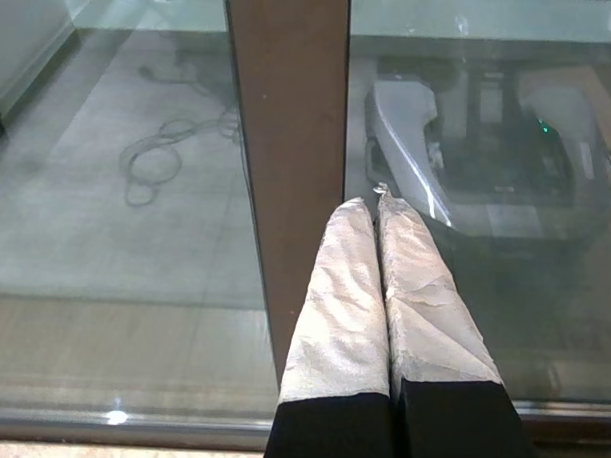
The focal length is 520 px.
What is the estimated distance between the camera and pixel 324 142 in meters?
0.402

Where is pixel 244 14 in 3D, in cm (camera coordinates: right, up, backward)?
(-3.8, 13.4, -33.0)

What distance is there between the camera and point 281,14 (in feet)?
1.083

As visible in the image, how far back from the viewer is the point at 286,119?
387 millimetres

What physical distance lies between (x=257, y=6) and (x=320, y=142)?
111 millimetres

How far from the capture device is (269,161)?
41.6 centimetres

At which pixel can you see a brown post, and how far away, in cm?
(290, 109), 38.1 cm

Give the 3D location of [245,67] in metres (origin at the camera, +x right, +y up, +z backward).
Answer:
(-0.040, 0.109, -0.357)

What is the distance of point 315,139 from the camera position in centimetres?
40.0

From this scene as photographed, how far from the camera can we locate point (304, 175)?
1.401ft

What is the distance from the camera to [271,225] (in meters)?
0.469

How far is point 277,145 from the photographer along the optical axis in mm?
404
